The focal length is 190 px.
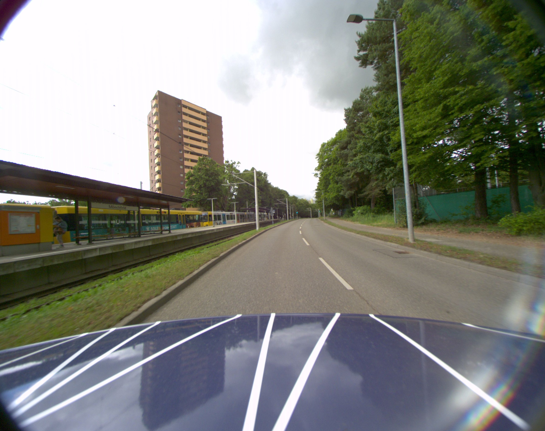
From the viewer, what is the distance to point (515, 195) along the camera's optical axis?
938cm

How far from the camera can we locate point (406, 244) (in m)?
8.37

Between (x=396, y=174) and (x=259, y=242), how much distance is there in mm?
9357

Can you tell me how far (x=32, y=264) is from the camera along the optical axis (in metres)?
6.10

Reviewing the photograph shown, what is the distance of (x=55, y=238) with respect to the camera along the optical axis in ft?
31.0

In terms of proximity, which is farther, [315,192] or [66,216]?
[315,192]

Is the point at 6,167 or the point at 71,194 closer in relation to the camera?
the point at 6,167

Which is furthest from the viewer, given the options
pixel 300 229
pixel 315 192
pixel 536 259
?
pixel 315 192

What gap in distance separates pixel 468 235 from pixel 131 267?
51.4ft

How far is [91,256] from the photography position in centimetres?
783

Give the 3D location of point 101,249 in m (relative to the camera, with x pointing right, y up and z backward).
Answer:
(-7.56, -1.41, -8.40)

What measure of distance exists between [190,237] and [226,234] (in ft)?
29.6

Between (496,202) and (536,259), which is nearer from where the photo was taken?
(536,259)

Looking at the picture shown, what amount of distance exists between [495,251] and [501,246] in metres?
0.86

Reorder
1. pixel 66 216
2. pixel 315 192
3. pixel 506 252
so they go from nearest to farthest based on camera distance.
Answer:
1. pixel 506 252
2. pixel 66 216
3. pixel 315 192

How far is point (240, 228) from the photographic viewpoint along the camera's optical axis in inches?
1175

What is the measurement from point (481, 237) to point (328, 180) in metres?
28.3

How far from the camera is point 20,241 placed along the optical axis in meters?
7.87

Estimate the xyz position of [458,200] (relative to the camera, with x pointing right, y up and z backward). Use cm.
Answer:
(1242, 112, -1284)

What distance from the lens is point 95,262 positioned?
8.67 meters

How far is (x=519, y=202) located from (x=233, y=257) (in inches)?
638

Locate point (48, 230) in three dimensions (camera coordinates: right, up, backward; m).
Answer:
(-10.33, -0.58, -8.77)

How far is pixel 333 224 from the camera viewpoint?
74.8 ft
